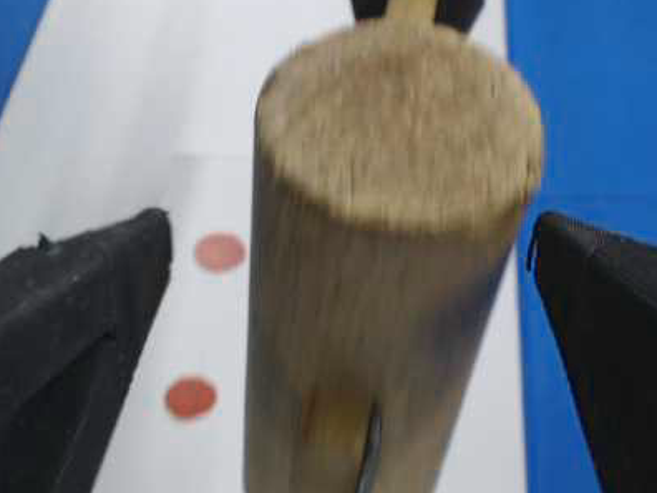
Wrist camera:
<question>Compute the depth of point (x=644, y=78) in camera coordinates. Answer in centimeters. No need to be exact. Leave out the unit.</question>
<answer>46</answer>
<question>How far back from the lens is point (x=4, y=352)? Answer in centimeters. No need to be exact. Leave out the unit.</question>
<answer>11</answer>
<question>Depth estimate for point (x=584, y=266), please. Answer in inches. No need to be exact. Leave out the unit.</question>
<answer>5</answer>
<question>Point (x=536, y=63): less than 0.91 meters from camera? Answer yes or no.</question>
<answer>Yes.</answer>
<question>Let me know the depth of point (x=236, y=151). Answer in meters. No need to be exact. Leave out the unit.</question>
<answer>0.43</answer>
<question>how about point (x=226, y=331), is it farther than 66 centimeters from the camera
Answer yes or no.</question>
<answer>No.</answer>
